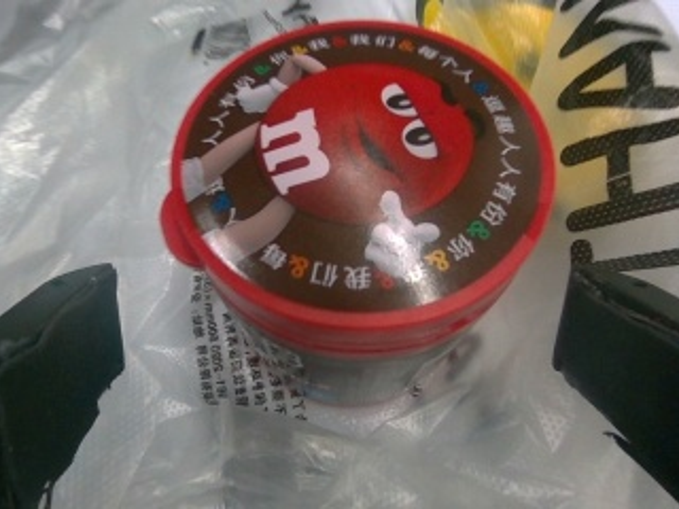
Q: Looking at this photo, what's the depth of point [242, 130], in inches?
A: about 3.0 in
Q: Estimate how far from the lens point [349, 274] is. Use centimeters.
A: about 6.7 cm
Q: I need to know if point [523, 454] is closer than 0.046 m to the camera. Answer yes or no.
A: no
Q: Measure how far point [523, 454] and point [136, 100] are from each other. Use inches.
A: about 5.4 in
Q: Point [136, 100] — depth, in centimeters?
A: about 12.9 cm
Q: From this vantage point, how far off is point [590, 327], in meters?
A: about 0.082 m
